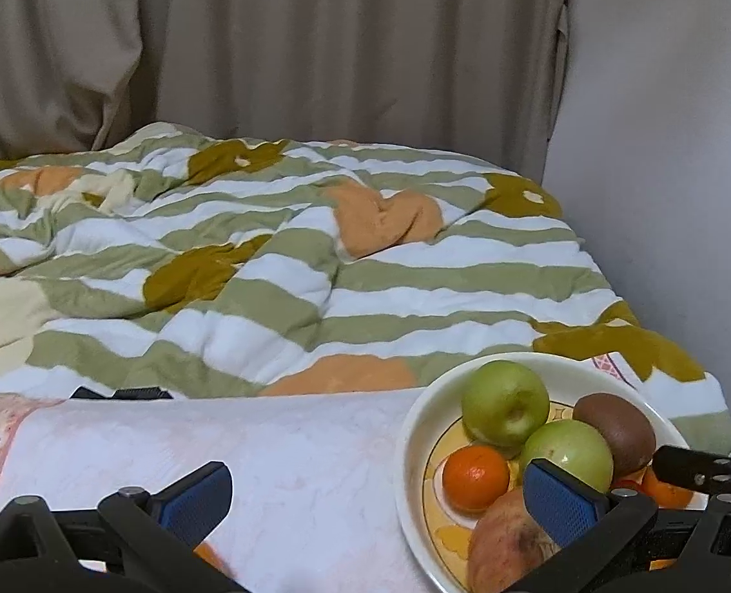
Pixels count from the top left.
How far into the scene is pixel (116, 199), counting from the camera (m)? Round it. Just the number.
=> 0.88
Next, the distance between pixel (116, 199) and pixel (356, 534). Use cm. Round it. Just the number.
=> 89
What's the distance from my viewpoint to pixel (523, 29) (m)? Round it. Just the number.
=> 1.14
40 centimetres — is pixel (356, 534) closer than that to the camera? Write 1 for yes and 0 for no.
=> 1
